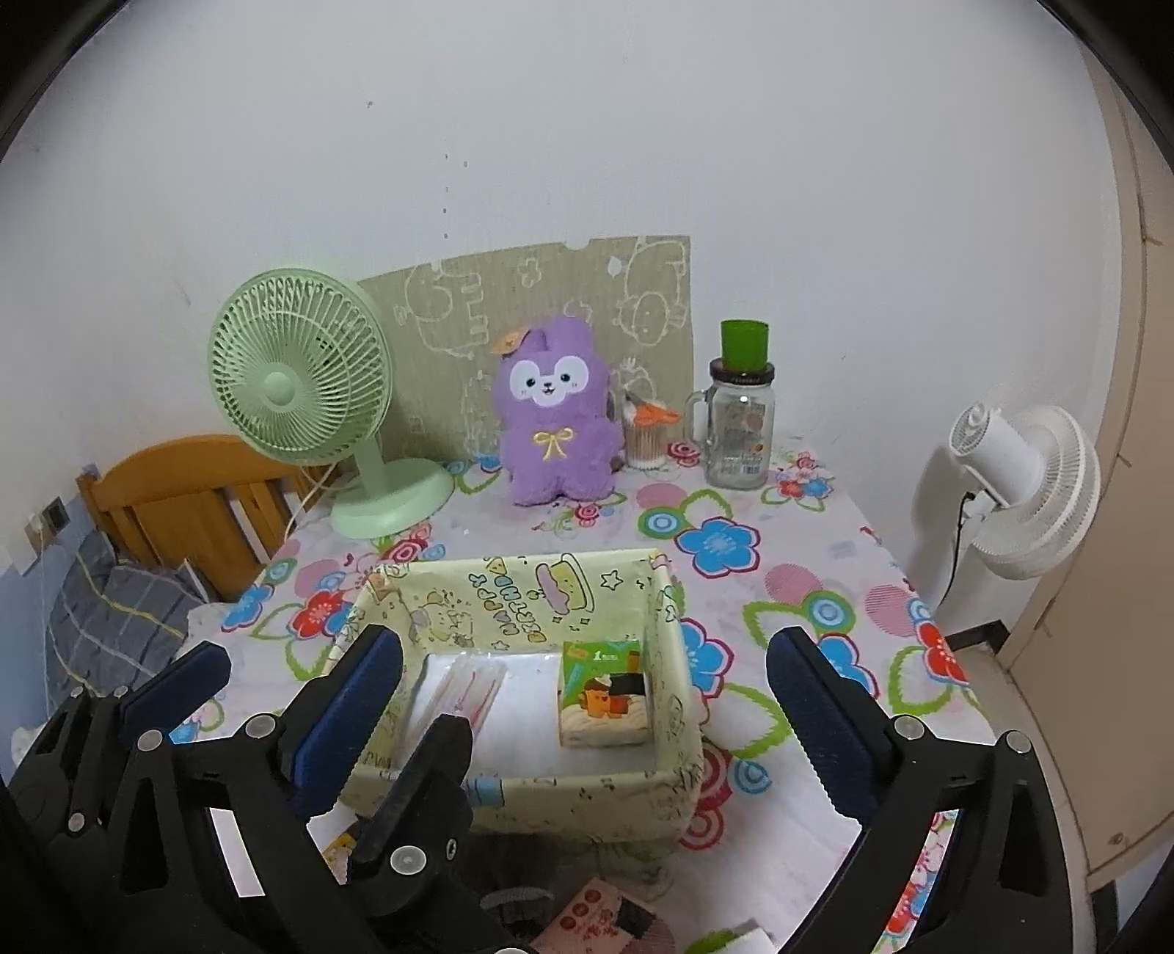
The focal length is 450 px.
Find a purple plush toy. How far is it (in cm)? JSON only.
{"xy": [551, 425], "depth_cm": 48.4}
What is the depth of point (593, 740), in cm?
24.6
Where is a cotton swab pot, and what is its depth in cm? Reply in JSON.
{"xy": [646, 439], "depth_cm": 53.6}
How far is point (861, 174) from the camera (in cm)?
39.9
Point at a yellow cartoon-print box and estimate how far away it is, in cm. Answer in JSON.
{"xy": [660, 778], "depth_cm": 15.4}
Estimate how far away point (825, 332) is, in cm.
53.0
